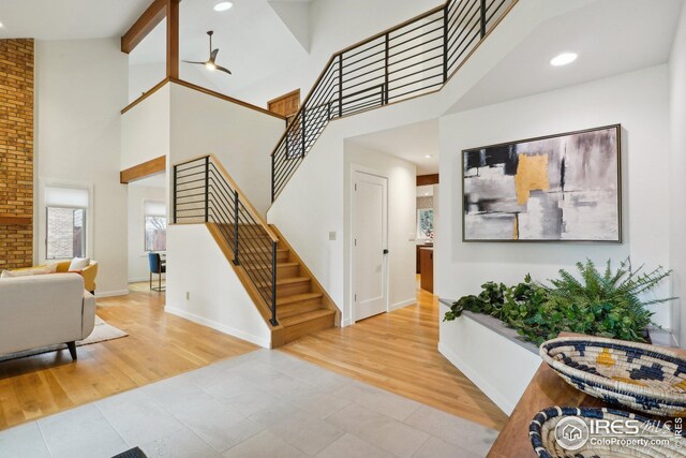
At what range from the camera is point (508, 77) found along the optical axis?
264 cm

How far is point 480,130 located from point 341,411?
2.82 meters

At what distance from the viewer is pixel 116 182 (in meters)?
6.76

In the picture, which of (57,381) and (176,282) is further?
(176,282)

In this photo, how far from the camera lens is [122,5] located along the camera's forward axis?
5.85m

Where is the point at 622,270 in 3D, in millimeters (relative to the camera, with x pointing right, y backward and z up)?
(2145, -2580, -321)

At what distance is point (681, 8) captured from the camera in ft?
5.90

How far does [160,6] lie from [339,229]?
5071mm

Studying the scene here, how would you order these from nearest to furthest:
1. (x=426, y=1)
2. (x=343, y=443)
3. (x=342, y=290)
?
(x=343, y=443), (x=342, y=290), (x=426, y=1)

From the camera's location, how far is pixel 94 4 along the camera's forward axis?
5.54 meters

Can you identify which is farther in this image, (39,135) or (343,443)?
(39,135)

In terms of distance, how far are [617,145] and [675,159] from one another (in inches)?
16.4

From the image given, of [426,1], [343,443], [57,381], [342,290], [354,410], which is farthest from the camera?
[426,1]

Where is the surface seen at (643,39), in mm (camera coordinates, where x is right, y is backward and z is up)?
(1878, -2098, 1185)

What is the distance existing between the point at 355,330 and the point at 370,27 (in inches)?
214

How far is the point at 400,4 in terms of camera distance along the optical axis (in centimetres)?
582

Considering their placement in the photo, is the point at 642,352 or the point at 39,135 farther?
the point at 39,135

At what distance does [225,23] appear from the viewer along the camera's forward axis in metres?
7.04

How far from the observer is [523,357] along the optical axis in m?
2.26

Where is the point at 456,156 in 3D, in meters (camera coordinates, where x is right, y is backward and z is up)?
(1.19, -3.53, 0.77)

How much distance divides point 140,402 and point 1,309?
157 centimetres

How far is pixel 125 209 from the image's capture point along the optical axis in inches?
271

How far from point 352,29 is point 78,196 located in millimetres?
6104
